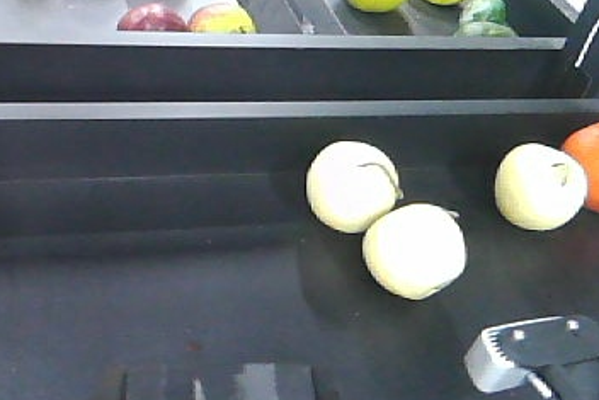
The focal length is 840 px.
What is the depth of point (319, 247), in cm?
77.1
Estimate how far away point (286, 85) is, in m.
0.913
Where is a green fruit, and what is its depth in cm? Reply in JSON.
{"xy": [479, 7], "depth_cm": 108.0}
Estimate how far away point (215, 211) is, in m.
0.783
